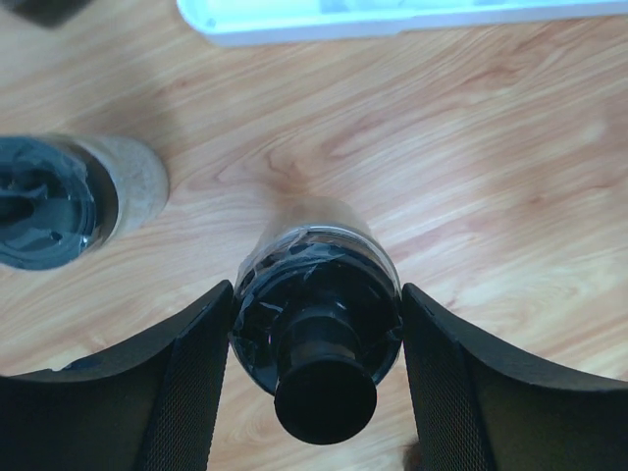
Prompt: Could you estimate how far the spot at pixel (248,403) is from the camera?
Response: About 327 millimeters.

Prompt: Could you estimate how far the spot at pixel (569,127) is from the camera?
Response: About 289 millimeters.

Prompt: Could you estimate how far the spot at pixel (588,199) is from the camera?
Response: About 304 millimeters.

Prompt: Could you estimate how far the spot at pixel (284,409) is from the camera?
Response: About 92 millimeters.

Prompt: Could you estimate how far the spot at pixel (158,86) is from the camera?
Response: About 261 millimeters.

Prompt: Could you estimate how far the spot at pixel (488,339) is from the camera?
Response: About 91 millimeters.

